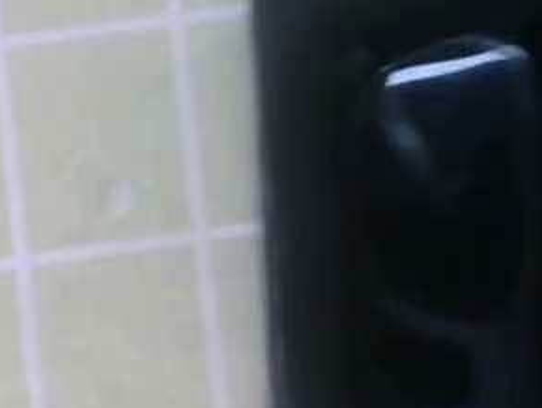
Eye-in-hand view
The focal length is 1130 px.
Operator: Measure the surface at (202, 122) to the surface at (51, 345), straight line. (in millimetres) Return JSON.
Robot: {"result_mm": 64}
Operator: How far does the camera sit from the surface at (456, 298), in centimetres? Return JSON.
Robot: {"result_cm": 24.2}
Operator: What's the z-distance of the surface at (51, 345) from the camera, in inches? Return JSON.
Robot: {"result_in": 10.9}
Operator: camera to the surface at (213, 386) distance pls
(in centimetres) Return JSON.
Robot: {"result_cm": 27.6}
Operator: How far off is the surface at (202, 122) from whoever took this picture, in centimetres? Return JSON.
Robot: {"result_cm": 27.5}
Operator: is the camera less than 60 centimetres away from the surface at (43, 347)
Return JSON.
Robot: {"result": true}
